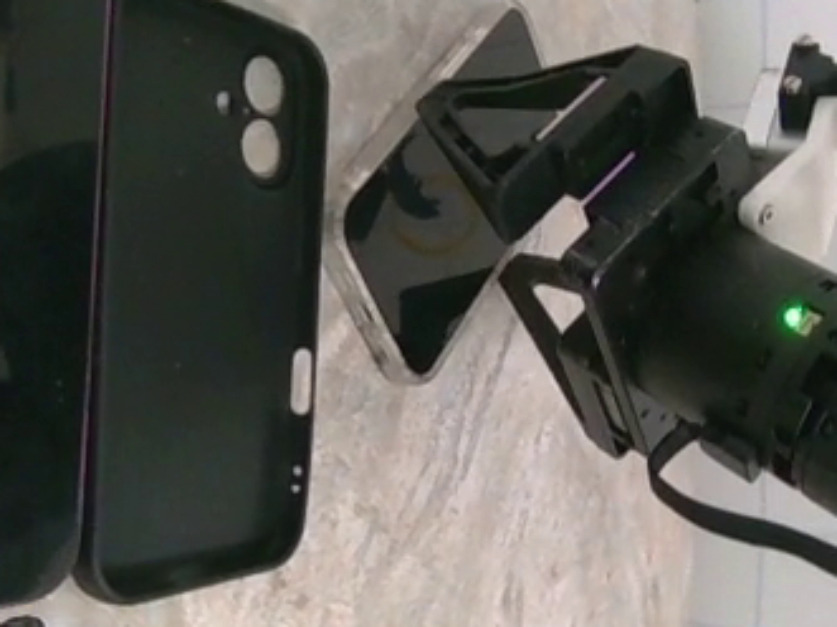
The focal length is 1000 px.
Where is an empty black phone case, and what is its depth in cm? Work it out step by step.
Pixel: (203, 297)
Edge pixels: (188, 590), (224, 2)
Span in the image = √((224 − 188)² + (590 − 2)²) = 589 px
Real span ≈ 15.2 cm
Depth = focal length × real span ÷ span in the image = 1000 × 15.2 ÷ 589 = 25.8 cm
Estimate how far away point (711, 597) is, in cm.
66.6
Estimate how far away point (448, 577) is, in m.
0.368
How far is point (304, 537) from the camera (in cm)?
29.8
